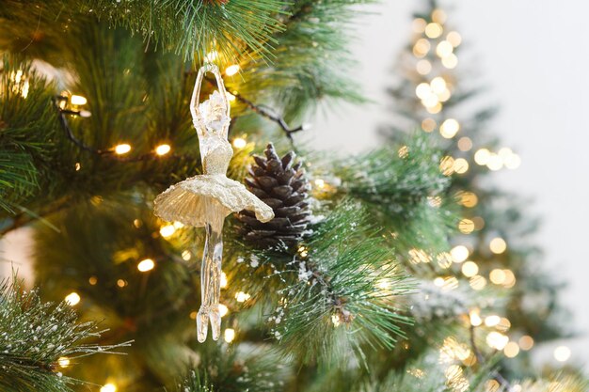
<question>Work out how far the ballerina ornament at <211, 196> is from the camera's viewpoint. Tell me briefly.</question>
<answer>Roughly 18.1 inches from the viewpoint.</answer>
<question>Which of the pine cone at <278, 196> and the spot at pixel <84, 82> is the camera farther from? Answer in a sentence.</question>
<answer>The spot at pixel <84, 82> is further away.</answer>
<question>In this picture, how far from the camera is the spot at pixel <217, 190>? Answer in a sentence.</question>
<answer>The depth is 18.2 inches.</answer>
